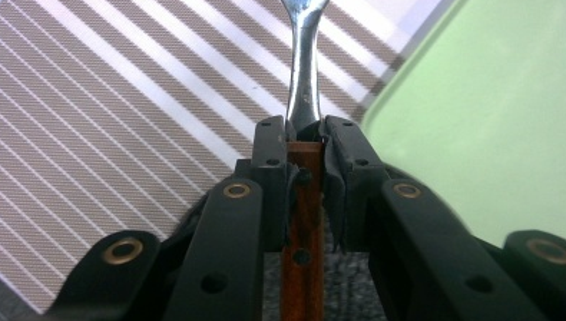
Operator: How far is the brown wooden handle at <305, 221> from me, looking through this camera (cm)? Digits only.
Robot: 9.7
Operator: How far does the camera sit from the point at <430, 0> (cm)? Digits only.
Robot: 22.0
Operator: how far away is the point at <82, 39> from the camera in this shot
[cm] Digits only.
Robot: 22.1
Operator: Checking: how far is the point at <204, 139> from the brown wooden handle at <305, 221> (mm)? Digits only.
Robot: 136
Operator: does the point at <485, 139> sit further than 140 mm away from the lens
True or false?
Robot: True
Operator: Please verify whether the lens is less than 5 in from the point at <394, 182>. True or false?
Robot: True
